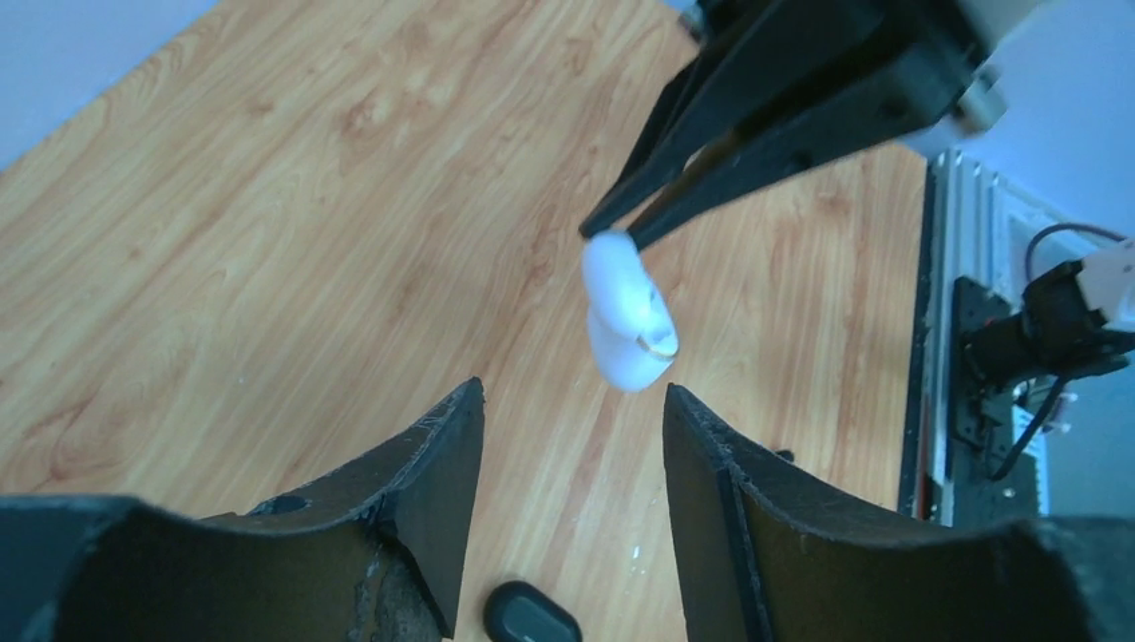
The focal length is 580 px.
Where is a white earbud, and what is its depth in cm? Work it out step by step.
Position in the image: (632, 333)
Edge pixels: (593, 238), (650, 382)
Apparent size = sqrt((650 - 593)^2 + (382 - 238)^2) = 155 px
Physical size: about 5.8 cm
Distance = focal length * physical size / apparent size = 580 * 5.8 / 155 = 21.7 cm
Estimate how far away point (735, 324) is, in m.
0.517
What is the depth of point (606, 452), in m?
0.430
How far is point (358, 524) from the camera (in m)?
0.063
